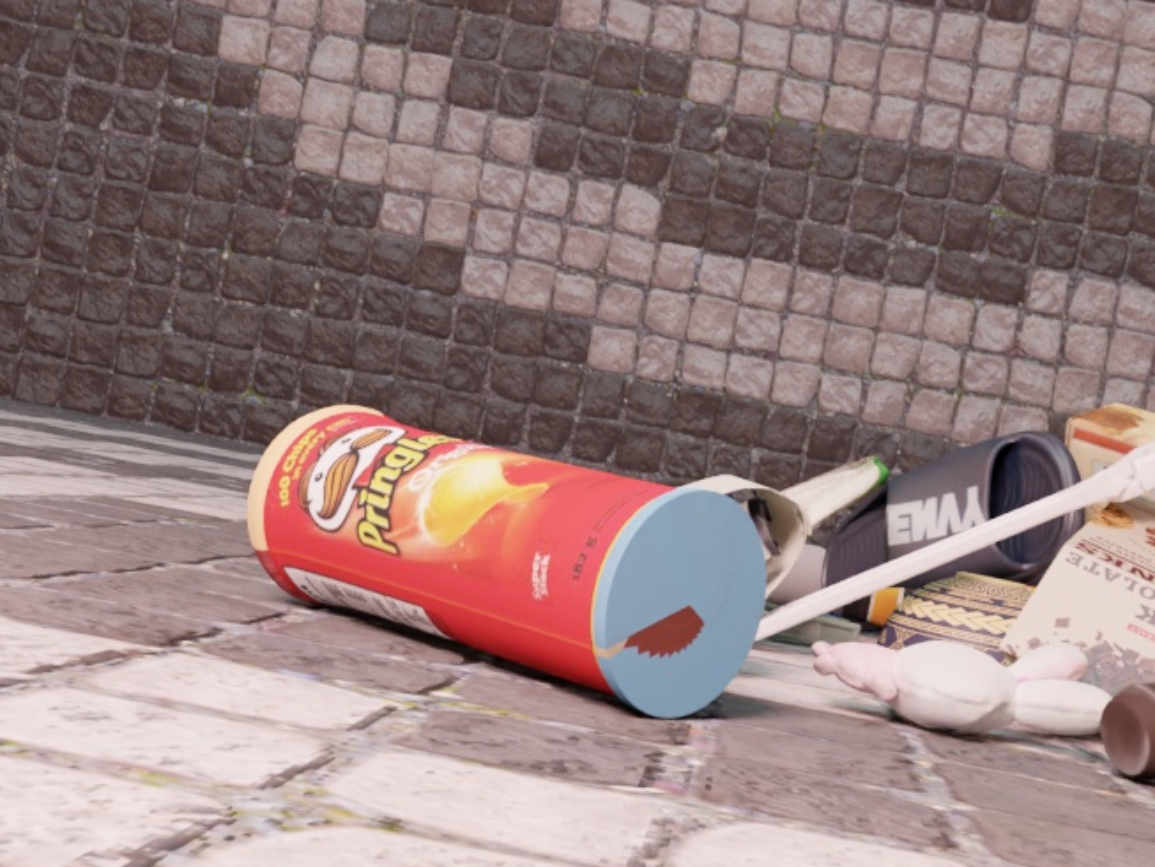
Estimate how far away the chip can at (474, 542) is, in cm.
63.0
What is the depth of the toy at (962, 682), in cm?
68.6
